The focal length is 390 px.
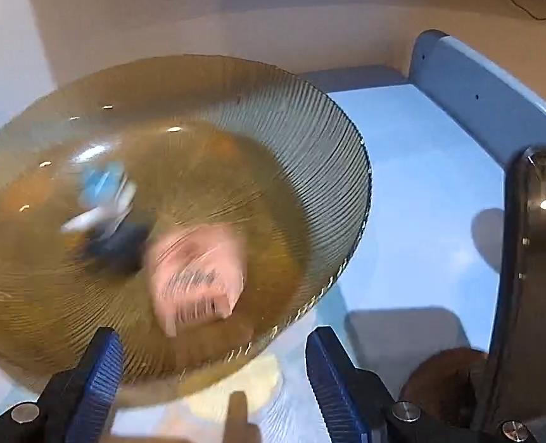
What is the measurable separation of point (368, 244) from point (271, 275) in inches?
3.16

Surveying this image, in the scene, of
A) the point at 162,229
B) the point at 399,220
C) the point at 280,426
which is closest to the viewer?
the point at 280,426

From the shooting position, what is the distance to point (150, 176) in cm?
28.3

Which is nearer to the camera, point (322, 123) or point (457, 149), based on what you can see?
point (322, 123)

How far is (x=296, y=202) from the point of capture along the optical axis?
270 millimetres

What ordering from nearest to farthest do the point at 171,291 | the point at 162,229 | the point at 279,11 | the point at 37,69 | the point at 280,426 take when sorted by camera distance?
the point at 280,426, the point at 171,291, the point at 162,229, the point at 37,69, the point at 279,11

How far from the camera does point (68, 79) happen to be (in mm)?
346

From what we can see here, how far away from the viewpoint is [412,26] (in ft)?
1.467

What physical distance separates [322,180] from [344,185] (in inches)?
1.01

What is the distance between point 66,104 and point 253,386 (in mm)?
253

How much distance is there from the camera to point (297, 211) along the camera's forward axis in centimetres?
26.8

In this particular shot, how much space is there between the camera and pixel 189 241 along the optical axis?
22.6 centimetres

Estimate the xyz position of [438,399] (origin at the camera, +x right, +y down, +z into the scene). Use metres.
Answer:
(0.097, 0.098, 0.192)

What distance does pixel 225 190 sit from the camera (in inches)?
11.25

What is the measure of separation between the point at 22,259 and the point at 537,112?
43.7 cm

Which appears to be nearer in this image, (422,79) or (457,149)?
(457,149)

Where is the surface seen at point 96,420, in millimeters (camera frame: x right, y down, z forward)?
(-40, 47, 76)

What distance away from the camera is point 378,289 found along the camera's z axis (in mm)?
253

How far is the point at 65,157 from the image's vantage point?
0.279 metres

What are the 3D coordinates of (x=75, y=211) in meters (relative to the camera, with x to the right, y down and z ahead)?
(-0.146, -0.008, 0.264)

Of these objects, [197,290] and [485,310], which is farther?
[485,310]

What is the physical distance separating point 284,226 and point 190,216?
65 millimetres

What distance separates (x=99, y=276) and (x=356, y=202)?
167 millimetres
